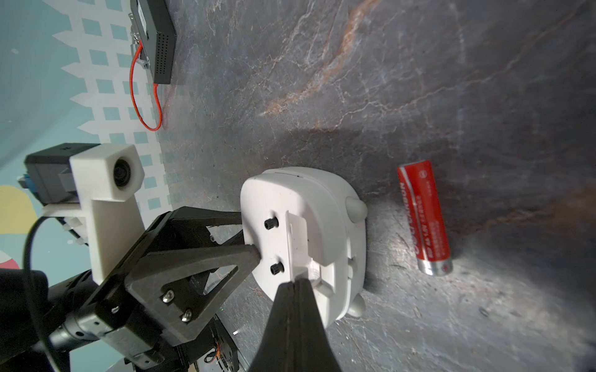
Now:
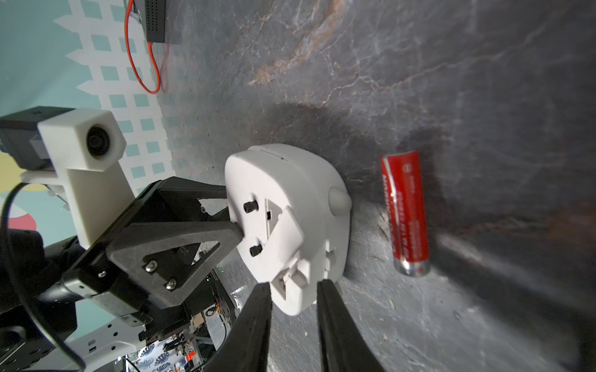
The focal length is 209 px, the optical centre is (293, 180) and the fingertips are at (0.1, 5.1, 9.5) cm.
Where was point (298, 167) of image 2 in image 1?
[316, 182]
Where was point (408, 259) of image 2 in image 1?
[432, 258]
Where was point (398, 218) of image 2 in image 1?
[419, 220]
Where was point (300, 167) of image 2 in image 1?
[318, 181]
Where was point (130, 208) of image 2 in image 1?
[143, 240]
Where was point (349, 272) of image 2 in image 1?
[369, 286]
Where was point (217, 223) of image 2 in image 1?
[235, 246]
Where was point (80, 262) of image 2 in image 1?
[95, 296]
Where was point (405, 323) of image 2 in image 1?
[433, 330]
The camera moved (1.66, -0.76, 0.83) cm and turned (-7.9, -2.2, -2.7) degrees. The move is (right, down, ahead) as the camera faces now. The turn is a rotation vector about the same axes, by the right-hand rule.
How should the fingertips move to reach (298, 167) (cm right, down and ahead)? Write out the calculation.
Same point in image 1: (316, 182)
Lens distortion: small
Corrected for the turn = (316, 182) rotated by (7.9, 2.2, 2.7) degrees = (325, 154)
Parallax in x = 325 - 298 = 27 px
Pixels from centre = 325 - 293 = 32 px
Depth = (focal length * move right - pixels from centre * move ahead) / parallax = (209 * 1.66 - 32 * 0.83) / 27 = (346.94 - 26.56) / 27 = 320.38 / 27 = 11.9 cm
Right of the camera = (x - centre x) * depth / focal length = (298 - 293) * 11.9 / 209 = 0.3 cm
Down from the camera = (y - centre y) * depth / focal length = (167 - 180) * 11.9 / 209 = -0.7 cm
Offset = (right, down, depth) - fingertips = (0.3, -0.7, 11.9) - (0.1, 5.1, 9.5) = (0.2, -5.8, 2.4) cm
Would the fingertips close on that exact spot? no
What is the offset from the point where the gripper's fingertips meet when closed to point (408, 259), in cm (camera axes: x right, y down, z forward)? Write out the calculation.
Same point in image 1: (432, 258)
Lens distortion: small
Corrected for the turn = (432, 258) rotated by (7.9, 2.2, 2.7) degrees = (434, 235)
Parallax in x = 434 - 408 = 26 px
Pixels from centre = 434 - 293 = 141 px
Depth = (focal length * move right - pixels from centre * move ahead) / parallax = (209 * 1.66 - 141 * 0.83) / 26 = (346.94 - 117.03) / 26 = 229.91 / 26 = 8.8 cm
Right of the camera: about 4.9 cm
Down from the camera: about 3.1 cm
Offset = (right, down, depth) - fingertips = (4.9, 3.1, 8.8) - (0.1, 5.1, 9.5) = (4.8, -2.0, -0.7) cm
Would the fingertips close on that exact spot? no
